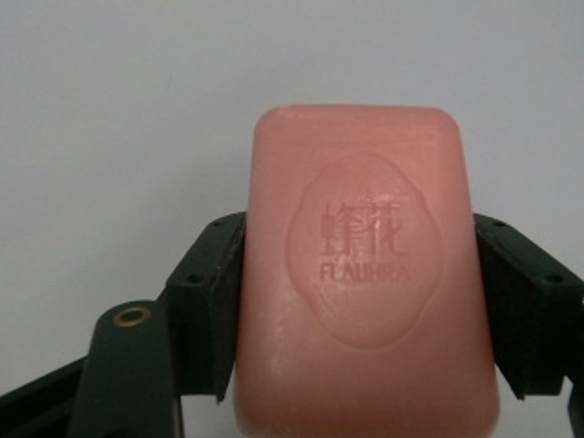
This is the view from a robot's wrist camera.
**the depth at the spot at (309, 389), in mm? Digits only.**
71

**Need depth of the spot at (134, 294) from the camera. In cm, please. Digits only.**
15.0

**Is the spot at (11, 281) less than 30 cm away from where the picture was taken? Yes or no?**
yes

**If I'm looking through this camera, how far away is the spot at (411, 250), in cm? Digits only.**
7.8

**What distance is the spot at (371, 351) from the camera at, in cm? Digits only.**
7.2

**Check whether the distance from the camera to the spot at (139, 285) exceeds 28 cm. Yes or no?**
no

